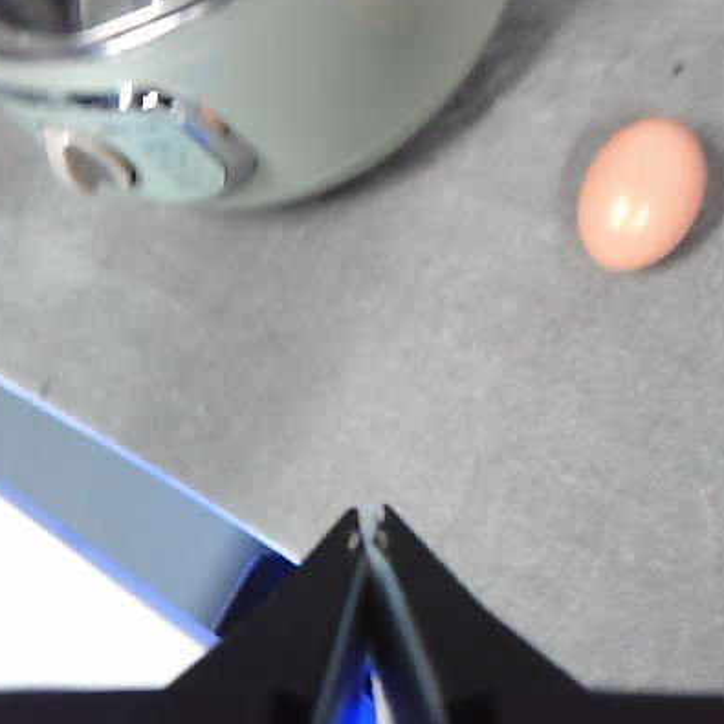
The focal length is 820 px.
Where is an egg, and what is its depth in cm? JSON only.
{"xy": [644, 195], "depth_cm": 30.1}
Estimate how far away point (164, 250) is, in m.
0.418
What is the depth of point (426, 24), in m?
0.313
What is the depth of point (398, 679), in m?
0.097
